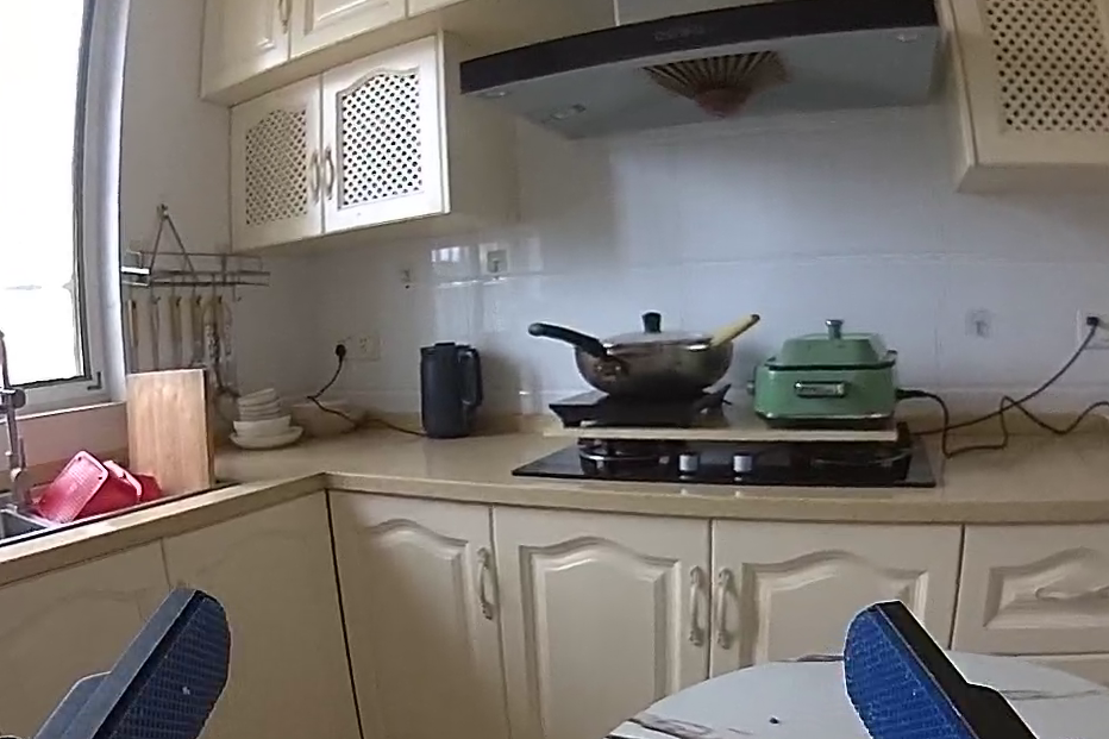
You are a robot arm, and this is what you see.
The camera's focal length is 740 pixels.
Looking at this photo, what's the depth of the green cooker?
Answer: 3.9 ft
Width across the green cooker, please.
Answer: 0.5 ft
